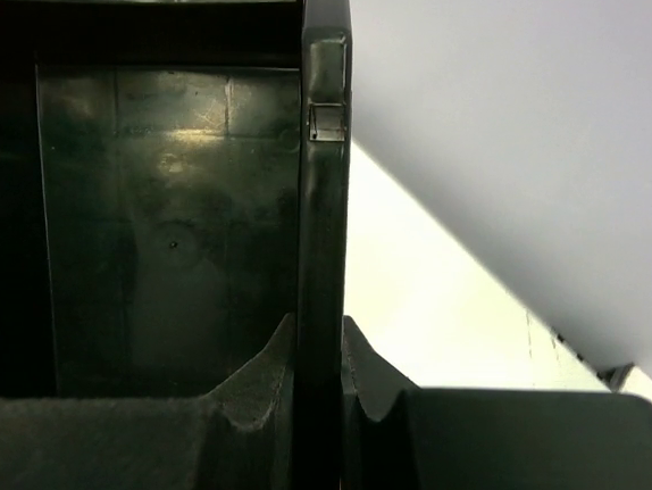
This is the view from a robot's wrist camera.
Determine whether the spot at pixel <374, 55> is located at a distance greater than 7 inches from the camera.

yes

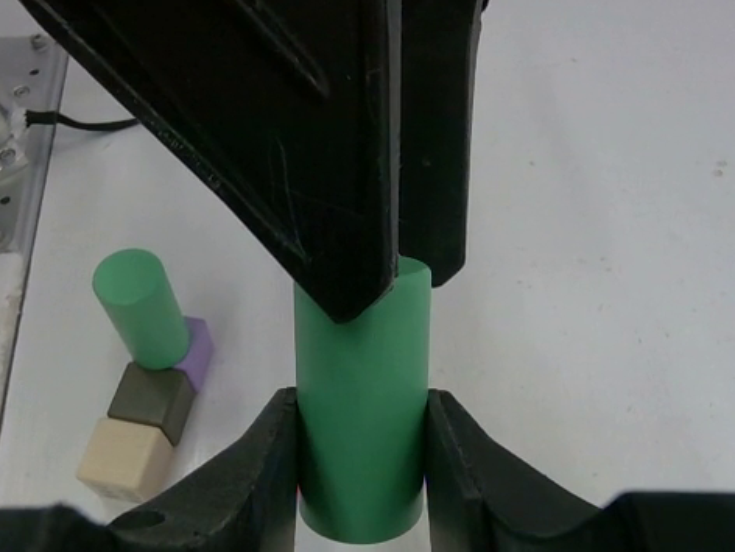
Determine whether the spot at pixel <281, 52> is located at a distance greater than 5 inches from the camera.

no

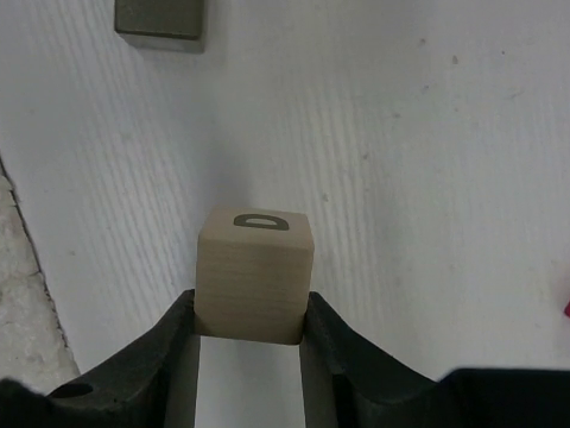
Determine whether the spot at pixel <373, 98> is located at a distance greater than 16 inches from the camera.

no

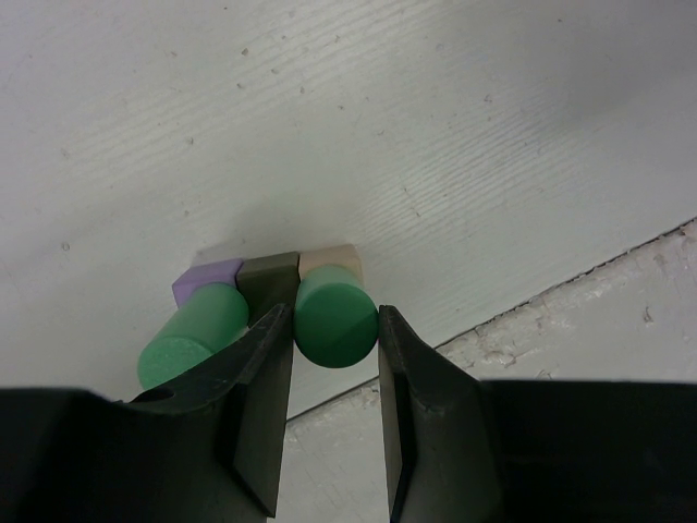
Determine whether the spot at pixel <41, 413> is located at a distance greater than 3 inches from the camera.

no

